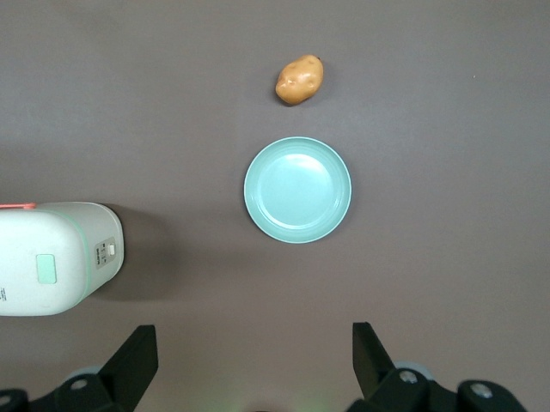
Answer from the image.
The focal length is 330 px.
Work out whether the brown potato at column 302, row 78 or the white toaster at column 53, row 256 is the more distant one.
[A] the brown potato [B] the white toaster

A

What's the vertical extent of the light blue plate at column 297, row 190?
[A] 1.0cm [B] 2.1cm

B

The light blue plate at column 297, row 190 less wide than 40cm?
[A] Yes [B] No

A

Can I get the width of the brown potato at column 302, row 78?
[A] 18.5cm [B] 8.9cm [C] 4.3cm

B

